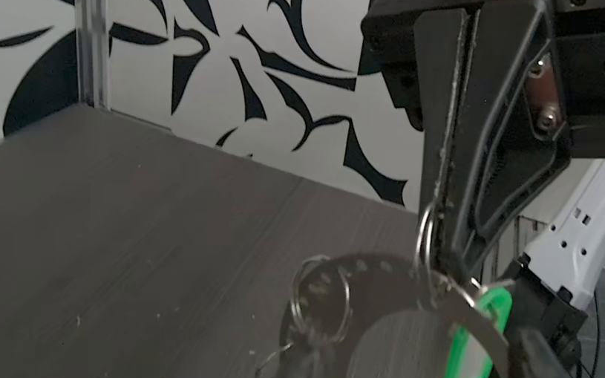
[INFO] point [100, 145] camera depth: 85.2 centimeters
[INFO] point [602, 239] or point [0, 347] in front: point [602, 239]
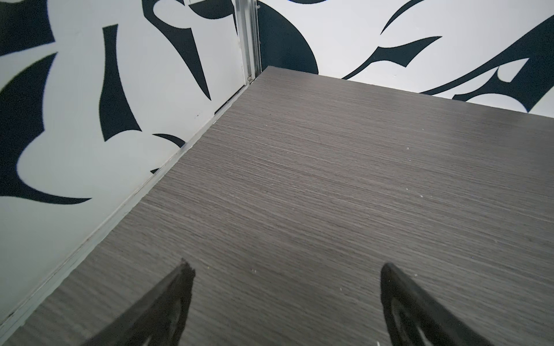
[INFO] point [336, 45] camera depth: 38.8 centimeters
[INFO] point [234, 202] or point [247, 123] in front: point [234, 202]
